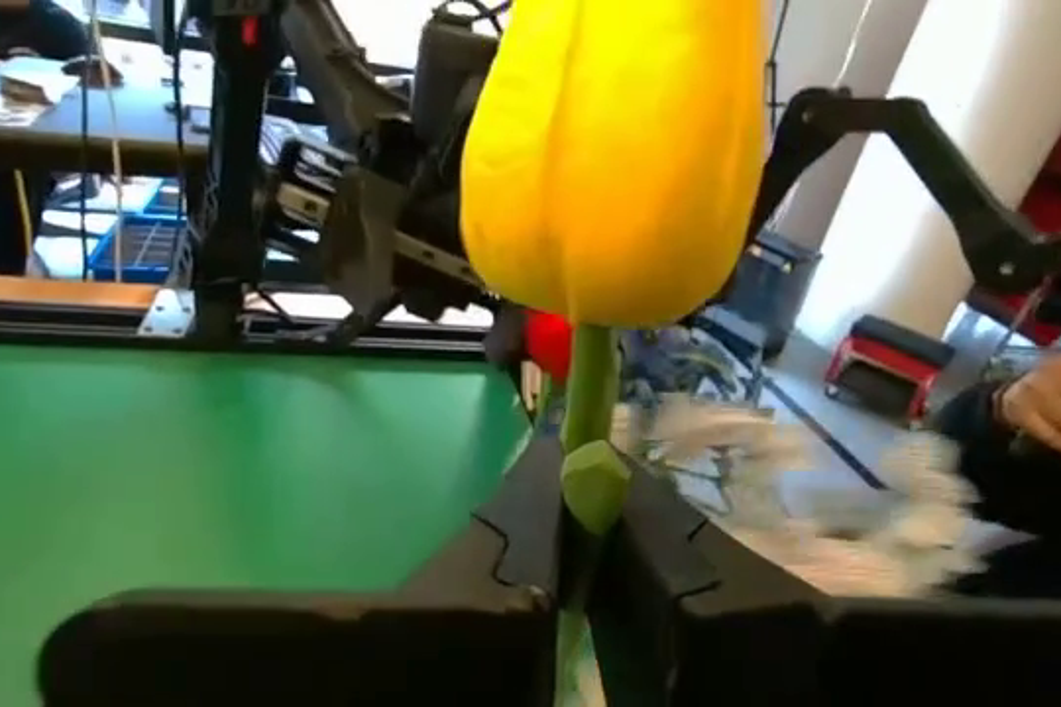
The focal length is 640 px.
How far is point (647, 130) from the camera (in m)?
0.071
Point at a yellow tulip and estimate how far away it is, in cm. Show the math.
Position in the image: (610, 160)
Edges: (462, 160), (763, 165)
Span in the image = √((763 - 462)² + (165 - 160)²) = 301 px
Real span ≈ 3.7 cm
Depth = focal length × real span / span in the image = 640 × 3.7 / 301 = 7.9 cm
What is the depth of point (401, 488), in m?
0.622
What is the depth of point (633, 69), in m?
0.071
